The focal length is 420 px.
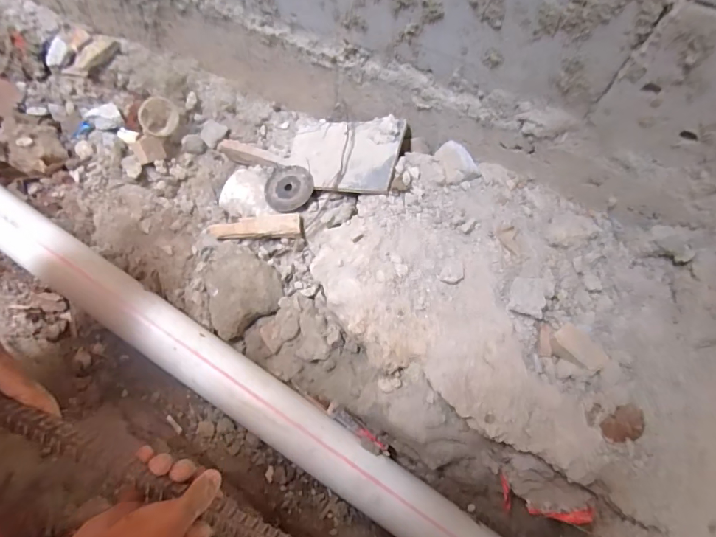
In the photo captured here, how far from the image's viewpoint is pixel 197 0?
2.219 ft

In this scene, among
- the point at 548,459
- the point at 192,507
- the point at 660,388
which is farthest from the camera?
the point at 660,388

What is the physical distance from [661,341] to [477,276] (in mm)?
253

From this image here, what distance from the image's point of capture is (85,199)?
2.391 feet

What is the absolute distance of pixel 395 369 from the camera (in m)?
0.574

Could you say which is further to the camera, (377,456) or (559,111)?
(377,456)

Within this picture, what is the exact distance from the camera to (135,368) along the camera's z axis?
27.81 inches

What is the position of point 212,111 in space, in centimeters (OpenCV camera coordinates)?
(-28.8, -30.9, 81.0)

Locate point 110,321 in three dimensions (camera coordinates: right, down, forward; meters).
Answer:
(-0.399, 0.087, 0.651)

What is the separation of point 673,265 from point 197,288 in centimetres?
71.5

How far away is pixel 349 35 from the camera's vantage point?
617 mm

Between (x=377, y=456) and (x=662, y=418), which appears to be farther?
(x=377, y=456)

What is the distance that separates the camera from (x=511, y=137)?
0.627 meters

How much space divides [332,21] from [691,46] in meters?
0.431

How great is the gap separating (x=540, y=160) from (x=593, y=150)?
2.73 inches

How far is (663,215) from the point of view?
0.615m

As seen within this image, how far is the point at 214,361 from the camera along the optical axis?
0.641 metres

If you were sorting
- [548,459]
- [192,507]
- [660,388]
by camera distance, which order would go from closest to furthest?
[192,507] < [548,459] < [660,388]

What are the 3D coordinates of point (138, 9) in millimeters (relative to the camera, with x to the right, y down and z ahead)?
(-401, -474, 740)

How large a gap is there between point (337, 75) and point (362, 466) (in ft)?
2.006

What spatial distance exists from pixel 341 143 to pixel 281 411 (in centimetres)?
44.5

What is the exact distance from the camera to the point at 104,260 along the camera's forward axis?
0.690 metres

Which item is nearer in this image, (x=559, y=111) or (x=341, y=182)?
(x=559, y=111)
